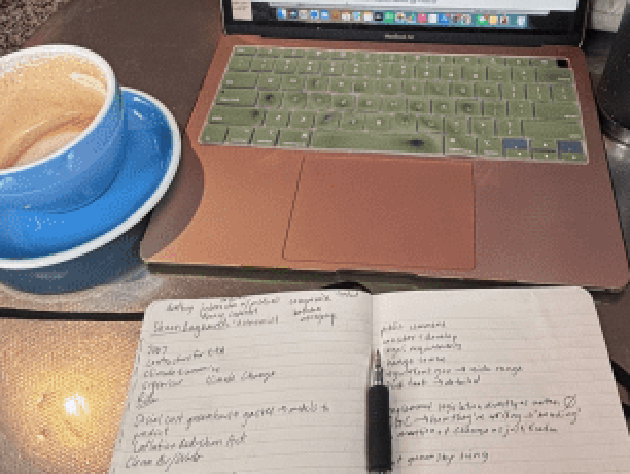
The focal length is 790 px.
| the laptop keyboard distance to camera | 22.0in |
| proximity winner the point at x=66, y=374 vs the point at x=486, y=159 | the point at x=66, y=374 |
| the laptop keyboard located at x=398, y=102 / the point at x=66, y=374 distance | 10.8in |
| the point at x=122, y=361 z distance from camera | 17.3in |
